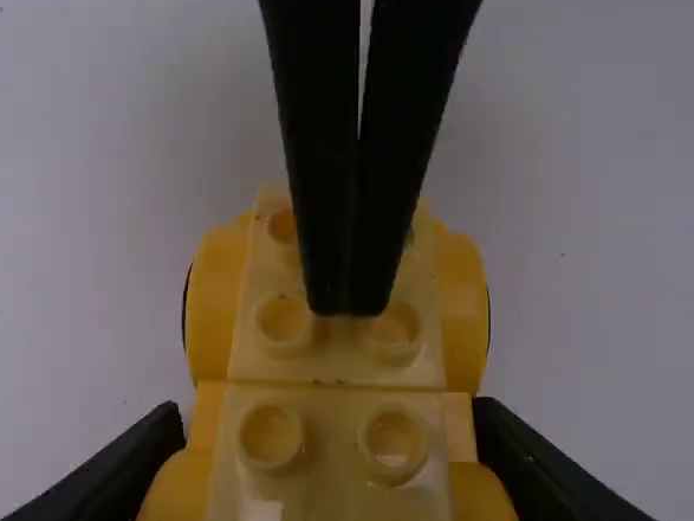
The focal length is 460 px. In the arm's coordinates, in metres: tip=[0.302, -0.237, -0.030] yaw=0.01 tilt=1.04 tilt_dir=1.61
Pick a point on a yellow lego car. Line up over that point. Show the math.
Yellow lego car: pixel (330, 366)
Going straight down, the gripper lands at: (328, 425)
Error right in the picture ≈ 0.003 m
Error up in the picture ≈ -0.001 m
Picture right, in the arm's axes = (cos(yaw), sin(yaw)) = (cos(0.01), sin(0.01)) = (1.000, 0.010)
Picture up, in the arm's axes = (-sin(yaw), cos(yaw)) = (-0.010, 1.000)
Move = error right × picture right + error up × picture up = 0.003 × (1.000, 0.010) + (-0.001) × (-0.010, 1.000) = (0.003, -0.001) m
New position = tip + move = (0.302, -0.237) + (0.003, -0.001) = (0.305, -0.238) m
Distance to move = √(0.003² + (-0.001)²) = 0.003 m
Lined up already (within 0.02 m)? 0.003 < 0.02, so yes
